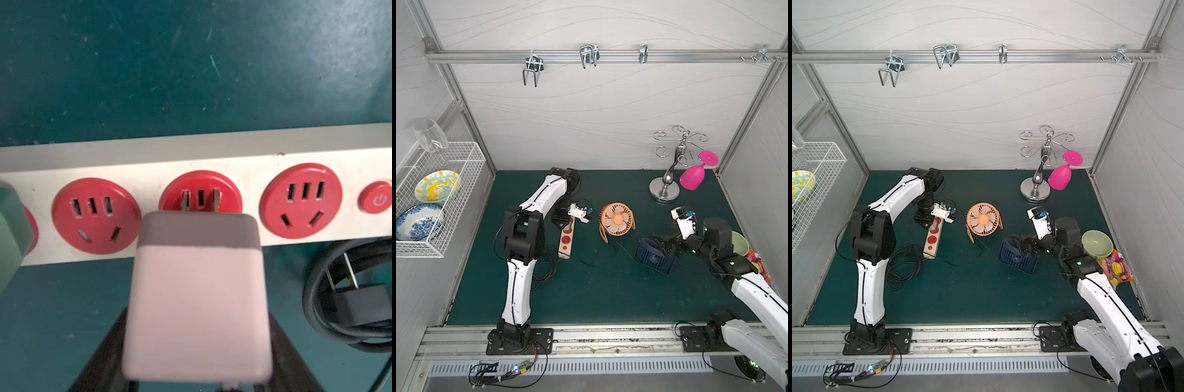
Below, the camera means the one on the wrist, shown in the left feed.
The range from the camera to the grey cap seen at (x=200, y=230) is 0.08 meters.
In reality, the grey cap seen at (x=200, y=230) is 0.01 meters wide.
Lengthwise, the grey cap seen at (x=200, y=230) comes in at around 0.04 meters.
